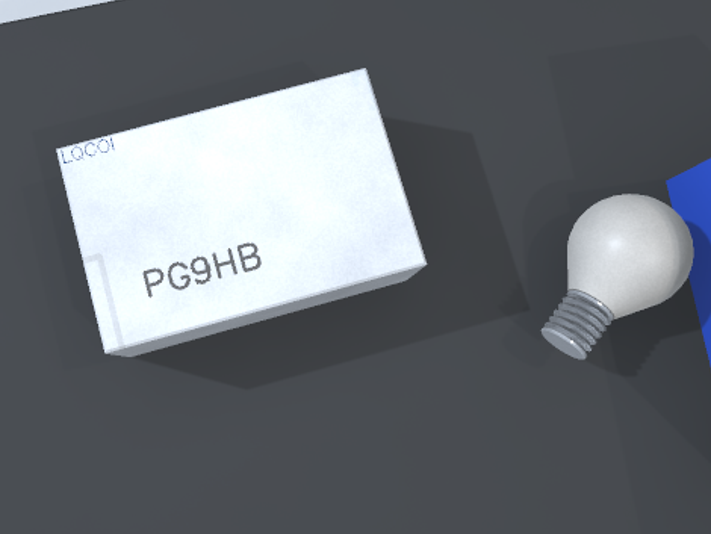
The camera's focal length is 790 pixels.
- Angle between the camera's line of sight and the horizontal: 80 deg
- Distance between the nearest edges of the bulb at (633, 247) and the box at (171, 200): 2 inches
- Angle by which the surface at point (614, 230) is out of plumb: 53 deg
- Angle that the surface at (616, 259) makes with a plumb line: 53 deg
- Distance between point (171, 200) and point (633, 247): 6 inches
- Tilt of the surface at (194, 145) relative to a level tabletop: 0 deg
